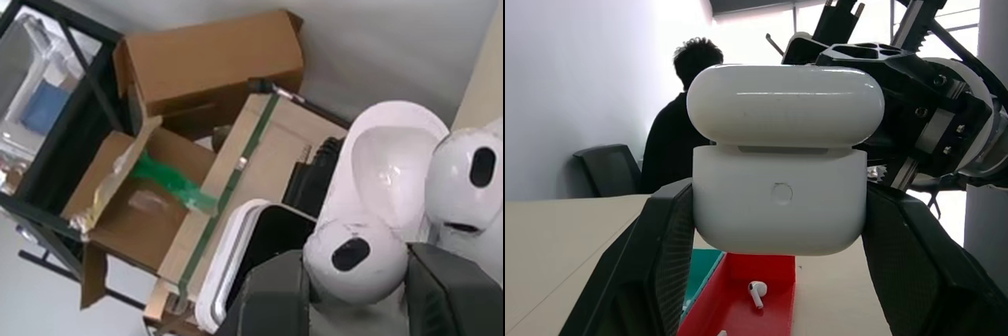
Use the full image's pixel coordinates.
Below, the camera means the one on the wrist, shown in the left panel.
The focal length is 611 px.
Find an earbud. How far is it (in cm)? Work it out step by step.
Position in the image: (358, 257)
Opposite edges: (305, 259), (407, 259)
Size in pixels = 407 − 305 = 102 px
Real size ≈ 1.6 cm
Distance from the camera = focal length × real size ÷ size in pixels = 611 × 1.6 ÷ 102 = 9.6 cm
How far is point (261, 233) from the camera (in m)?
0.20
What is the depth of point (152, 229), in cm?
106.2
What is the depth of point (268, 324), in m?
0.07
